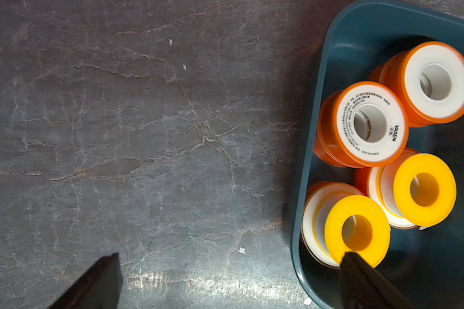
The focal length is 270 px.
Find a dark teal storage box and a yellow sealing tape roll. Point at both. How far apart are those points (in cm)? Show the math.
Dark teal storage box: at (435, 265), depth ≈ 24.9 cm
Yellow sealing tape roll: at (361, 237), depth ≈ 22.9 cm
Difference in the image plane ≈ 8.6 cm
Depth difference = 24.9 - 22.9 = 2.0 cm
Straight-line distance = √(difference in the image plane² + depth difference²) = √(8.6² + 2.0²) = 8.8 cm
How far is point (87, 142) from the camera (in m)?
0.262
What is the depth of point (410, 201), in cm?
22.8
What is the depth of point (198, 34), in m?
0.281
